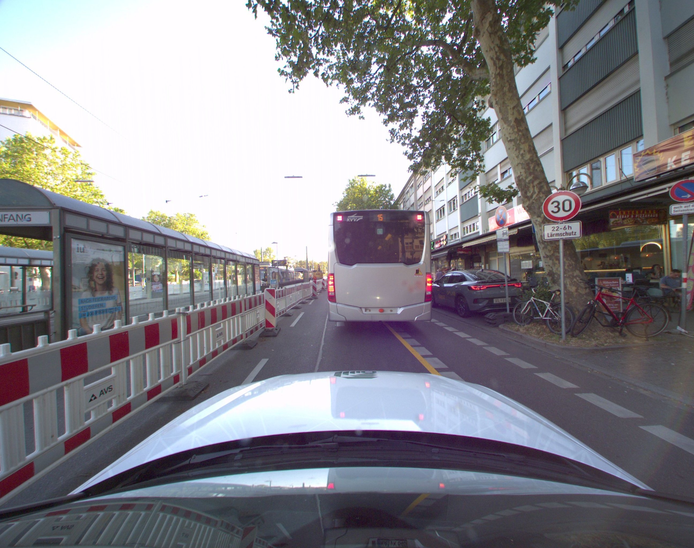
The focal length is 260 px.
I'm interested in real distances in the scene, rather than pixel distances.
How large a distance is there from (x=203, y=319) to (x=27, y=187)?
383 cm

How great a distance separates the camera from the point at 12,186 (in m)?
4.32

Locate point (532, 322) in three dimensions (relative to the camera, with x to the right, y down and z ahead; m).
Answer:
(4.48, 1.23, 6.44)

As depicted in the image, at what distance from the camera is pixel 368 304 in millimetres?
6165

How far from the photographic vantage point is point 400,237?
20.2 ft

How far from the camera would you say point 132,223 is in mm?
6243

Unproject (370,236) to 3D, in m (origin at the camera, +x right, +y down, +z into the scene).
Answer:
(0.45, -0.84, 6.19)

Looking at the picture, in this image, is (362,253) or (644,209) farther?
(644,209)

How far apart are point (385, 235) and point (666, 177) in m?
7.08

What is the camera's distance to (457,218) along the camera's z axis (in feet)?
78.8

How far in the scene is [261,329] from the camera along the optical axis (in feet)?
23.4

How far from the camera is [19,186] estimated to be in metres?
4.33

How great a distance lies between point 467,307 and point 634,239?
1351cm

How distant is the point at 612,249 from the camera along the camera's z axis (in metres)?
15.9

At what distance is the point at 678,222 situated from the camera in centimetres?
819

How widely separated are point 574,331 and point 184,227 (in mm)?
66287

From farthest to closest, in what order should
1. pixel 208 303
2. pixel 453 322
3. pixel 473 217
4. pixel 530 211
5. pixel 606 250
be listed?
1. pixel 473 217
2. pixel 606 250
3. pixel 453 322
4. pixel 530 211
5. pixel 208 303

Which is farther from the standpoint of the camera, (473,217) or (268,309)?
(473,217)

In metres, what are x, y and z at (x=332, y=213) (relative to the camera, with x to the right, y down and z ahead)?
(-0.48, -1.41, 6.30)

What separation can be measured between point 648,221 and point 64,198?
15033mm

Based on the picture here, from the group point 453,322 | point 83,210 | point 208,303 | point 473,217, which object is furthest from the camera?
point 473,217

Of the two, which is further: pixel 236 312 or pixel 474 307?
pixel 474 307

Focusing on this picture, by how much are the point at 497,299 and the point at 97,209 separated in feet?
34.0
